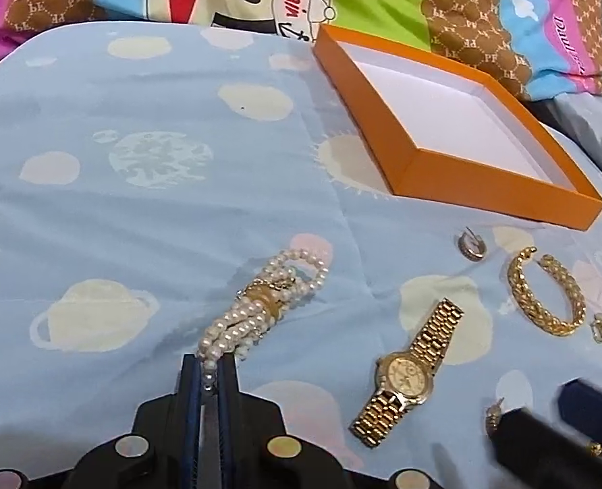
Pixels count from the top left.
- Guess how far the gold watch at (x=407, y=374) is from the lens.
A) 30.5 cm B) 14.9 cm C) 62.7 cm
- B
- Tell me whether the blue planet-print cloth at (x=46, y=239) is closer to the camera than the spot at pixel (x=134, y=447).
A) No B) Yes
- A
- Tell me the distance between the blue planet-print cloth at (x=46, y=239) and the empty orange box at (x=505, y=198).
A) 5.3 cm B) 11.6 cm C) 25.4 cm D) 55.7 cm
- C
- Determine whether the empty orange box at (x=505, y=198) is positioned at a distance of less than 13 cm from the camera.
A) Yes B) No
- B
- Depth check: is the spot at pixel (x=417, y=429) in front of the spot at pixel (x=152, y=222) from the camera's point of view?
A) No B) Yes
- B
